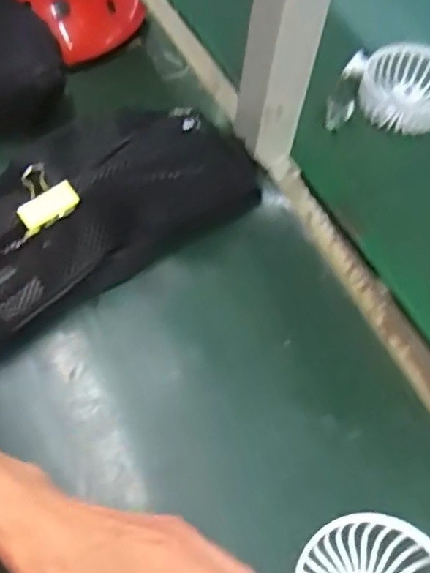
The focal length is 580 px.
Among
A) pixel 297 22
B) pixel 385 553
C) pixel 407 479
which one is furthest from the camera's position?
pixel 297 22

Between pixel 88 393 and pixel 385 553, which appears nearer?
pixel 385 553

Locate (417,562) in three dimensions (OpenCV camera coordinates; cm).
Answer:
(11.8, 16.5, 34.0)

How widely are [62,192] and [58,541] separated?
23.7cm

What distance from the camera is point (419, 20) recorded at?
32.91 inches

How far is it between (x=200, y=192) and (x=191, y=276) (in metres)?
0.068

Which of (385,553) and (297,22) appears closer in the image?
(385,553)

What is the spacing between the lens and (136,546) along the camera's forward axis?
25.9cm

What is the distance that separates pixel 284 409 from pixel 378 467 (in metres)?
0.072

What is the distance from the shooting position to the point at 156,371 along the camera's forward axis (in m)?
0.409

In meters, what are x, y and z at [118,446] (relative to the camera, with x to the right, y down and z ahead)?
(-0.067, 0.110, 0.380)

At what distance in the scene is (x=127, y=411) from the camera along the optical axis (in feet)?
1.297

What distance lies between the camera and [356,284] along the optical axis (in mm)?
471

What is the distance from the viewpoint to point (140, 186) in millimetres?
448

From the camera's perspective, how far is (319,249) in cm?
48.8

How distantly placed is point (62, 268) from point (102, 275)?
0.033 m

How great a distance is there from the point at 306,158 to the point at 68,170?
227mm

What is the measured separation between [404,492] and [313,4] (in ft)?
1.083

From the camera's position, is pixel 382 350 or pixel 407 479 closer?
pixel 407 479

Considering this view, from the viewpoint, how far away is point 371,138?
57.5cm

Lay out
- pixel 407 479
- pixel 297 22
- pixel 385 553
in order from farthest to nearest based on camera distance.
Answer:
pixel 297 22 > pixel 407 479 > pixel 385 553

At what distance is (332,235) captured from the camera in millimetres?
500

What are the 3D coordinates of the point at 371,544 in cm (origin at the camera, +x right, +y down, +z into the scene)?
(9.2, 15.5, 34.0)
